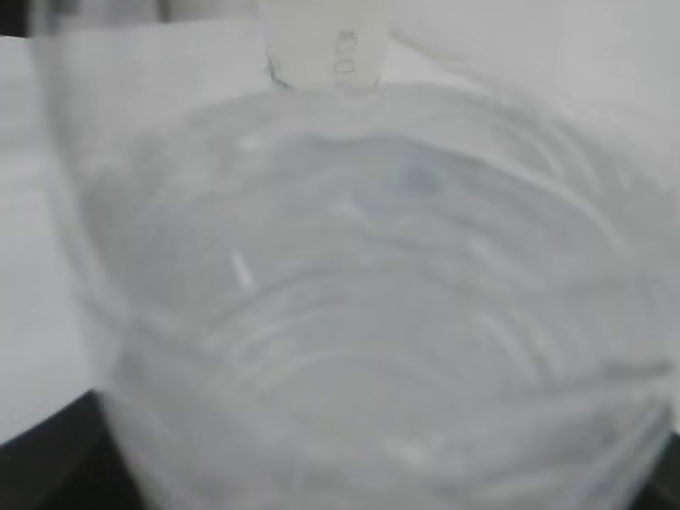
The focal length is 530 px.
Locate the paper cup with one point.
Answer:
[321,40]

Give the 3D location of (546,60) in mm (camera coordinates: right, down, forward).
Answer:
(168, -159, 434)

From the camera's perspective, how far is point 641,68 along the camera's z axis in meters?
0.373

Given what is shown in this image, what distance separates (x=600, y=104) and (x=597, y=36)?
5.0cm

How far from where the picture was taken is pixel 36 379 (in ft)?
0.741

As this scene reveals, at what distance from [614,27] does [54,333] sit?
0.401m

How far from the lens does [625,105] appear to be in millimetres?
394

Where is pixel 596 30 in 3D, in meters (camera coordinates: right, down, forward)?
(0.188, -0.165, 0.389)

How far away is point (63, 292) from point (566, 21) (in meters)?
0.392

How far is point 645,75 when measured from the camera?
37.3 centimetres

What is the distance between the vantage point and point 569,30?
0.407 m

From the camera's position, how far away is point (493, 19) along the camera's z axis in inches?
18.20

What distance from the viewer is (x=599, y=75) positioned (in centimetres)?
40.1

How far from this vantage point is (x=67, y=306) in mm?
262
